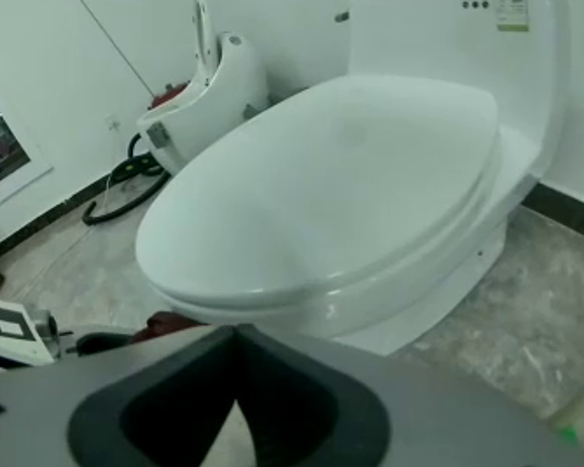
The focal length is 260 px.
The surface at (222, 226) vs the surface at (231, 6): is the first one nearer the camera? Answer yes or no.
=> yes
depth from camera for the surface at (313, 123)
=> The depth is 34.5 cm.
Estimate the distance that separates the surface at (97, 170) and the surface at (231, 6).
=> Roughly 137.9 cm in a straight line.
